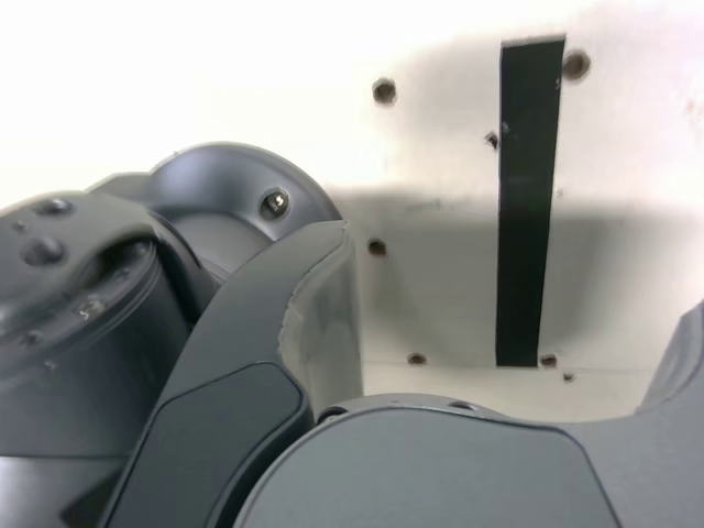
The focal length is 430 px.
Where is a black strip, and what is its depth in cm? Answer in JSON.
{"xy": [531, 66], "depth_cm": 14.4}
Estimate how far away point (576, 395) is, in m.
0.220
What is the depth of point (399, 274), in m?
0.200
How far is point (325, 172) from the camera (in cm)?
17.9
